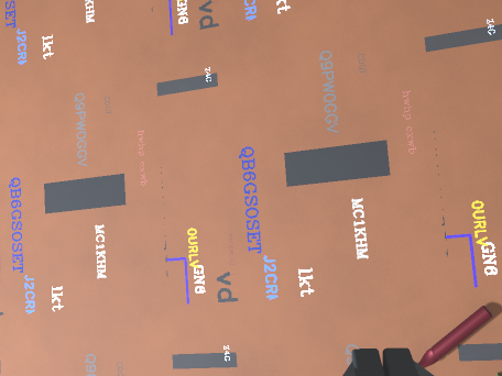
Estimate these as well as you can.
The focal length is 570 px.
The horizontal offset in the image from the tool tip to the drill bit is 5.4 cm to the right.
Right now, point (454, 263) is 16.5 cm from the gripper tips.
Counting only the direction the gripper points, the drill bit is ahead of the jaw tips by 13.8 cm.
